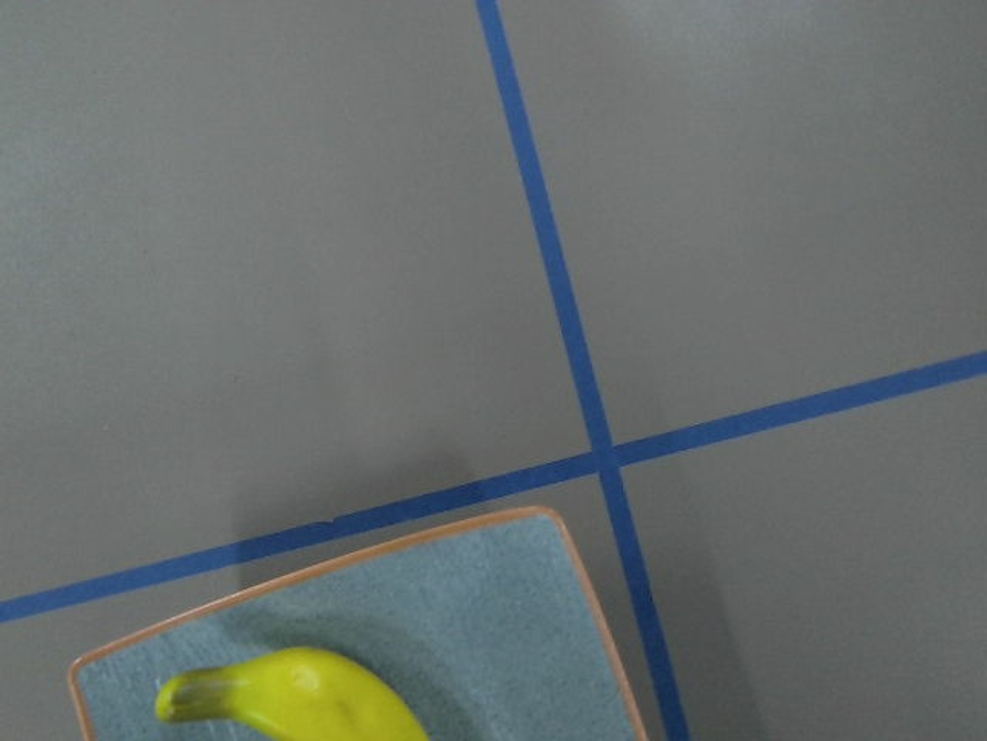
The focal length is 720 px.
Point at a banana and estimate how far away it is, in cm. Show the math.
Location: (293, 693)
Edges: (159, 693), (395, 693)
Apparent size = 395 - 159 = 236 px
True size: about 8.7 cm
Distance = focal length * true size / apparent size = 720 * 8.7 / 236 = 26.5 cm
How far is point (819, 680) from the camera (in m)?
0.319
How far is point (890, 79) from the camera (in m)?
0.340
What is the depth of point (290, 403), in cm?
35.3
